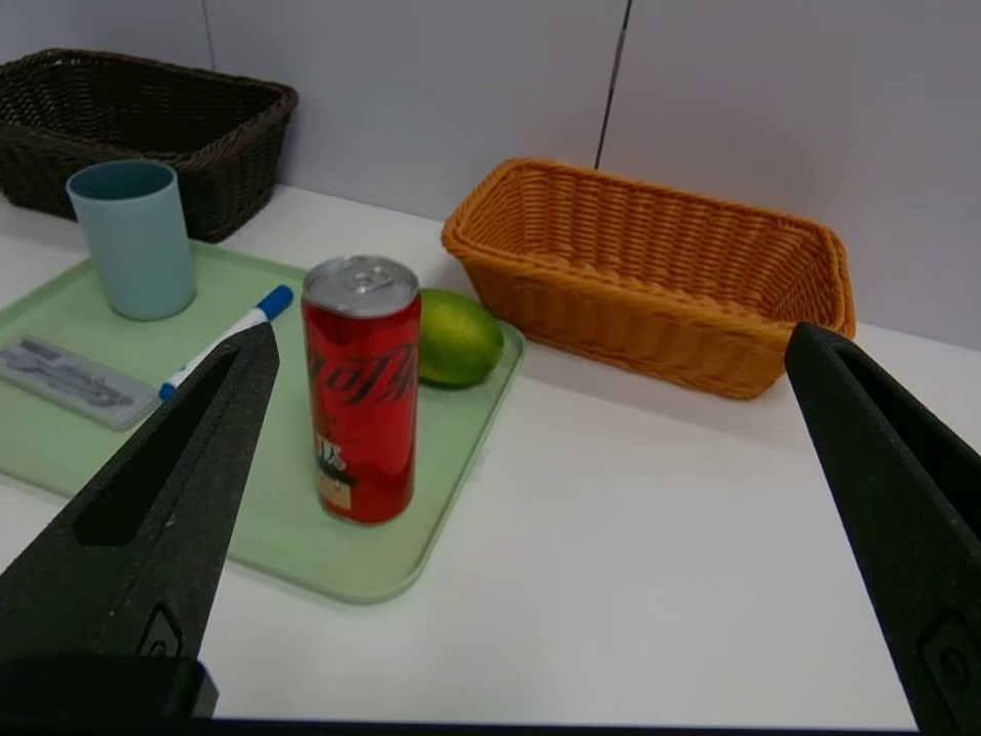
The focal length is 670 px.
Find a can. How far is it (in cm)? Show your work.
Location: (359, 388)
Edges: (311, 390), (417, 390)
Apparent size = 417 - 311 = 106 px
Real size ≈ 5.2 cm
Depth = focal length * real size / apparent size = 670 * 5.2 / 106 = 32.9 cm
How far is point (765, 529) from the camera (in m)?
0.406
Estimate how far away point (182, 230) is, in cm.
49.7
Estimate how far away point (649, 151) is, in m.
0.568
